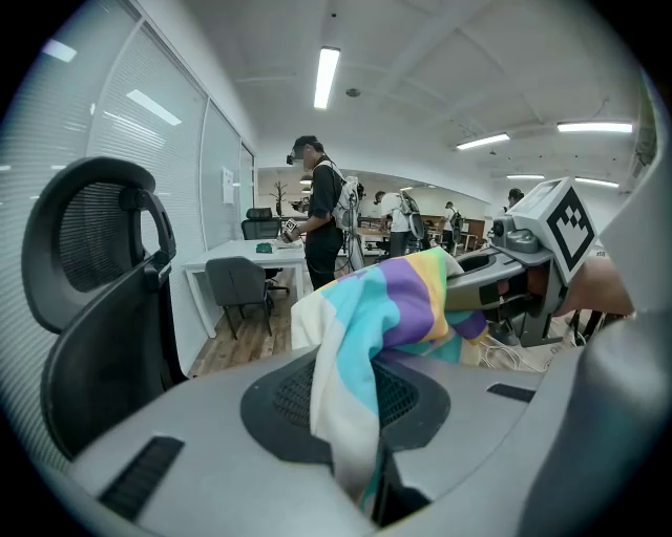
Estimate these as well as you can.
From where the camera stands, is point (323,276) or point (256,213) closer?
point (323,276)
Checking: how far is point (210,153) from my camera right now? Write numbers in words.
one hundred seventeen centimetres
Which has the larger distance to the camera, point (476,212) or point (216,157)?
point (476,212)
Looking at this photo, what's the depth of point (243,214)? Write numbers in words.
two hundred thirty-two centimetres
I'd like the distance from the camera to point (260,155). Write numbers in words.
two hundred seventy-eight centimetres
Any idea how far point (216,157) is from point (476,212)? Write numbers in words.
seven hundred fifty-one centimetres
